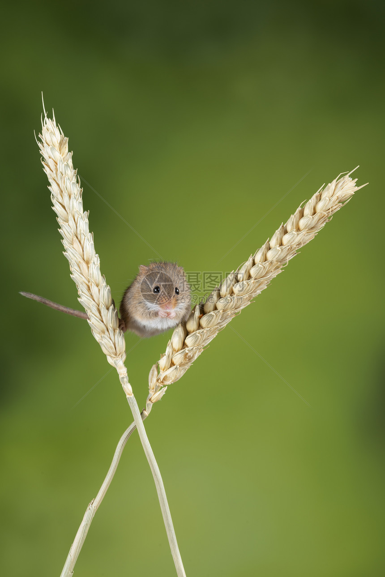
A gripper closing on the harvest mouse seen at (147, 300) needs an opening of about 0.026 meters.
